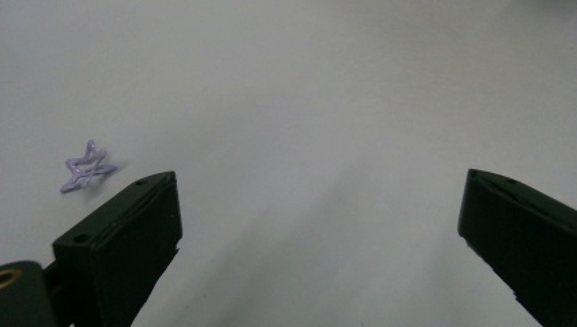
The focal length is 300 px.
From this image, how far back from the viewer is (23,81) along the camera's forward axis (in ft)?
0.610

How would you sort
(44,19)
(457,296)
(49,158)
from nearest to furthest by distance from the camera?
(457,296) → (49,158) → (44,19)

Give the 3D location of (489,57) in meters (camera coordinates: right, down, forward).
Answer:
(0.150, -0.079, 0.220)

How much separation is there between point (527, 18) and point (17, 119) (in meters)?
0.383

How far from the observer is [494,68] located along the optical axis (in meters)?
0.213

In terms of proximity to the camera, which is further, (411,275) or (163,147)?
(163,147)

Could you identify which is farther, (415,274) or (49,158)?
(49,158)

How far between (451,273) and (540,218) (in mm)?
85

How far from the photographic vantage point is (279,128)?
0.175 meters

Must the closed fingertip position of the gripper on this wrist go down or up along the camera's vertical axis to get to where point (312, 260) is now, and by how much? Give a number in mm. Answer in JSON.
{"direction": "down", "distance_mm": 37}

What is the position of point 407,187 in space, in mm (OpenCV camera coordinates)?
(64, 13, 158)

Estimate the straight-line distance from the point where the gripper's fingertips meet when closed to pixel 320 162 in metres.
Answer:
0.051

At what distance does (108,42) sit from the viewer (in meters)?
0.209

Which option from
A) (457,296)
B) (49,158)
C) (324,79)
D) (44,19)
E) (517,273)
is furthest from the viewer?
(44,19)

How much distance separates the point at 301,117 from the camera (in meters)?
0.180

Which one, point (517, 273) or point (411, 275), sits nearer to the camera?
point (517, 273)

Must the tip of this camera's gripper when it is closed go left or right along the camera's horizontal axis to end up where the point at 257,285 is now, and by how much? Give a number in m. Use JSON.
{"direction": "left", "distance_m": 0.023}

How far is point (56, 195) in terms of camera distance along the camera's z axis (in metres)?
0.146

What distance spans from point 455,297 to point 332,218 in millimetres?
63

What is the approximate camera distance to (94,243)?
2.28 inches

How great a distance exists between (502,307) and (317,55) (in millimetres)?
179

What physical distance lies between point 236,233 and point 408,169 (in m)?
0.099

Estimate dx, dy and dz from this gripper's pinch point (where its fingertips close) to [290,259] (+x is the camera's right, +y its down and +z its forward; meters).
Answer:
(-0.009, 0.036, 0.022)

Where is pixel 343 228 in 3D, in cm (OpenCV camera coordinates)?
(2.7, 3.1, 14.4)

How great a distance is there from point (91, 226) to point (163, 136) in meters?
0.113

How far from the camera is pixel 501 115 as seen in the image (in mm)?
189

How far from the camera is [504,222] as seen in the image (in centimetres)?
7.1
